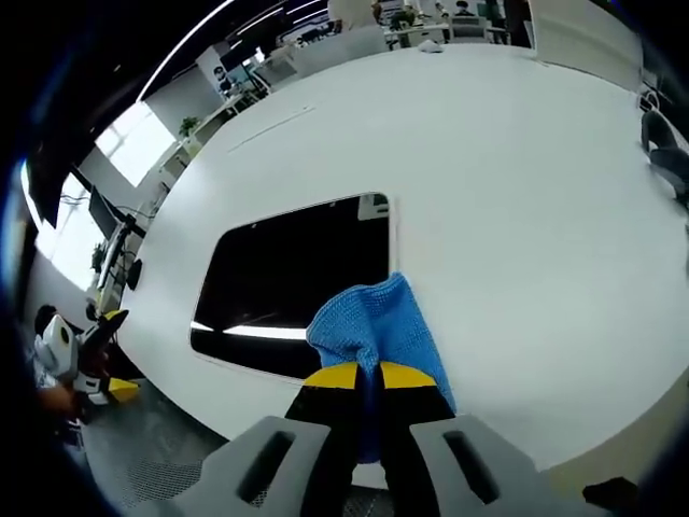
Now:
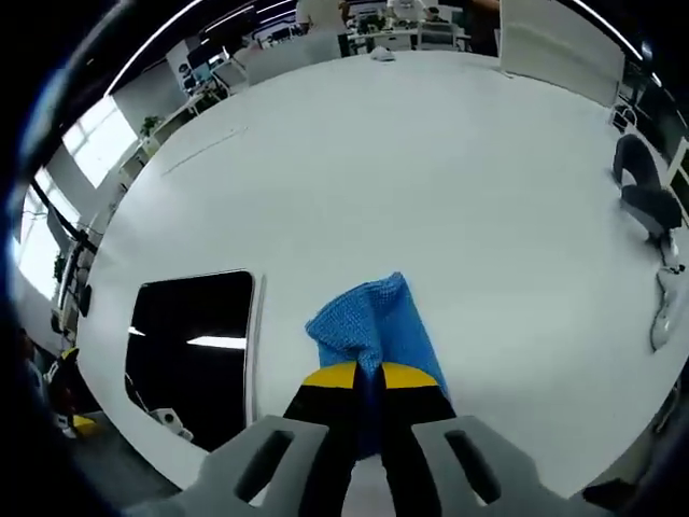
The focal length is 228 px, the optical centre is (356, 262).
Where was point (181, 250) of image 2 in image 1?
[266, 201]
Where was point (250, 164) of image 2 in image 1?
[331, 131]
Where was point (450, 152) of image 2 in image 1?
[509, 122]
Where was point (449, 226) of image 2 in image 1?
[523, 170]
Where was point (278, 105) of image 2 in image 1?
[338, 90]
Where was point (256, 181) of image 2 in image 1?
[344, 142]
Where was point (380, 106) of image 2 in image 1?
[440, 88]
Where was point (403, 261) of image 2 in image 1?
[496, 190]
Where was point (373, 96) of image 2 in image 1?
[430, 81]
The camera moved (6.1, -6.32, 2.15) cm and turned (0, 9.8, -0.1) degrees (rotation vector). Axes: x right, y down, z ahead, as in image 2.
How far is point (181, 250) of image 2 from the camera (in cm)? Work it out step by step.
In image 1: (266, 201)
Lens distortion: too large to triangulate
Depth by eye ≈ 22.4 cm
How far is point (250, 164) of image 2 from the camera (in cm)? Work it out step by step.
In image 1: (331, 131)
Lens distortion: too large to triangulate
Depth by eye ≈ 28.0 cm
